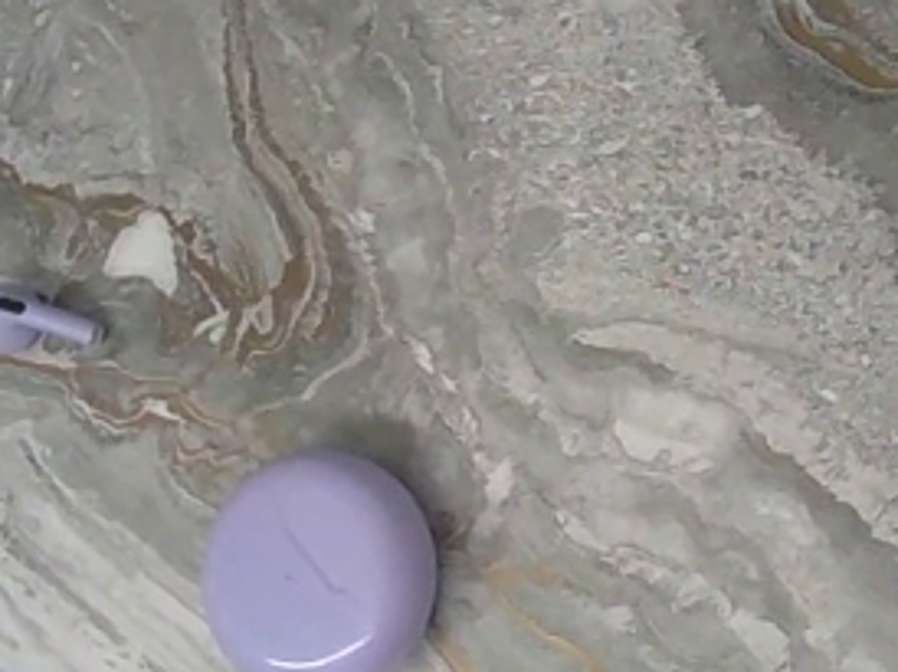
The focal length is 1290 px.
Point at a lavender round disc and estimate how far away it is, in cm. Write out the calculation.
Location: (322, 545)
Edges: (204, 575), (434, 575)
Span in the image = 434 − 204 = 230 px
True span ≈ 4.7 cm
Depth = focal length × true span ÷ span in the image = 1290 × 4.7 ÷ 230 = 26.4 cm
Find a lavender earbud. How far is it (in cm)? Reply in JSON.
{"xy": [8, 316], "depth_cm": 29.1}
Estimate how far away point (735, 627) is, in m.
0.24
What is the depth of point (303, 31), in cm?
29.2
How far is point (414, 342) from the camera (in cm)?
27.0
